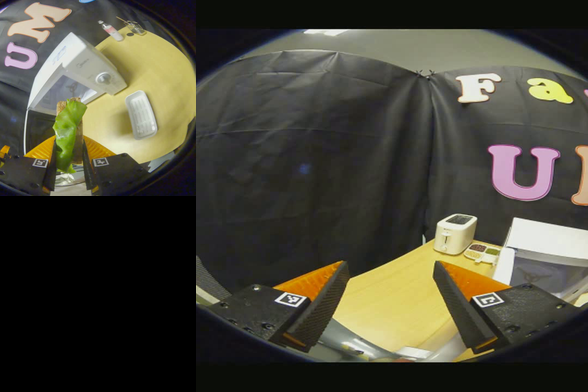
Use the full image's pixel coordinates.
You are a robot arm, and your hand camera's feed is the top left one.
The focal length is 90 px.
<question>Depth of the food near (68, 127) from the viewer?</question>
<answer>Approx. 9.9 centimetres</answer>
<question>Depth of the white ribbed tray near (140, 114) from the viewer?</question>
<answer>Approx. 26.2 centimetres</answer>
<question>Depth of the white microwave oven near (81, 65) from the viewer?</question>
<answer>Approx. 19.7 centimetres</answer>
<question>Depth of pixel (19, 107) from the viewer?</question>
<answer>Approx. 66.1 centimetres</answer>
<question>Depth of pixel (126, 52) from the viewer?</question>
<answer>Approx. 38.3 centimetres</answer>
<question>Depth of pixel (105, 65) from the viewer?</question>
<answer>Approx. 21.5 centimetres</answer>
